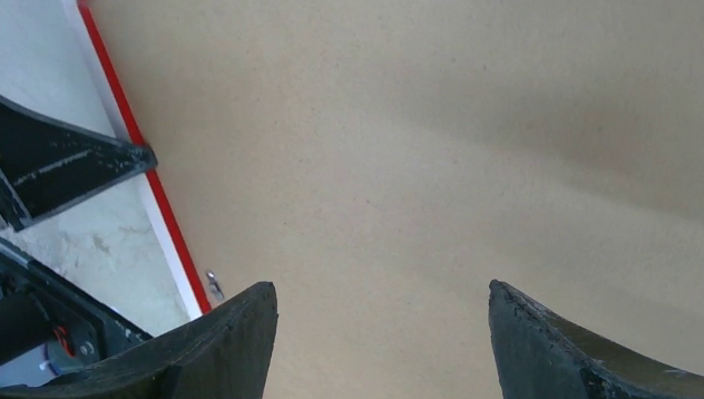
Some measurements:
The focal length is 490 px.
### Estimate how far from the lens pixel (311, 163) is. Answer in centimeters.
26.5 cm

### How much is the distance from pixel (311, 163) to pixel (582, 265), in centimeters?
14.5 cm

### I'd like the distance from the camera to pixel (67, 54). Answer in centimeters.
36.0 cm

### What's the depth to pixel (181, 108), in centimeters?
30.9 cm

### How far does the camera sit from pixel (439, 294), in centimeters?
24.5 cm

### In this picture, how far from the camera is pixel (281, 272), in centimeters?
30.7 cm

